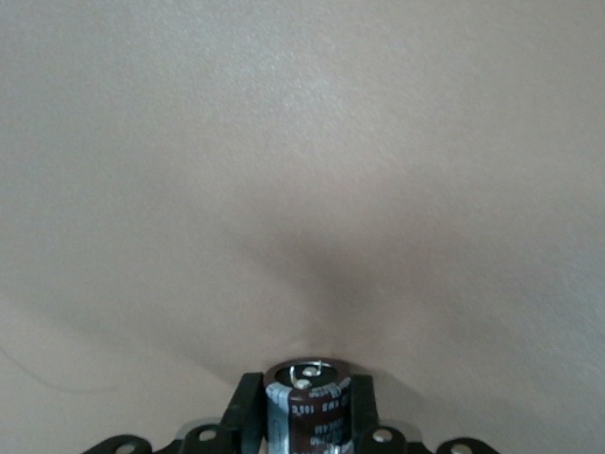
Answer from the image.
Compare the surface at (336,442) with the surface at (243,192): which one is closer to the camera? The surface at (336,442), by the look of it.
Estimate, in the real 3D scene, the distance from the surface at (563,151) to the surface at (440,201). Around 4.2 cm.
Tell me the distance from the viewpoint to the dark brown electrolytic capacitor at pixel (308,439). Estimated at 13.8 cm.
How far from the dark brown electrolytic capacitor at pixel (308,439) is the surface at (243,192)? Around 8.6 cm.
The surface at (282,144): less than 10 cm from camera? no
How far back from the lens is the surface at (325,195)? Estimated at 15.9 cm.
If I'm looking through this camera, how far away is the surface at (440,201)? Somewhere near 15.2 cm.
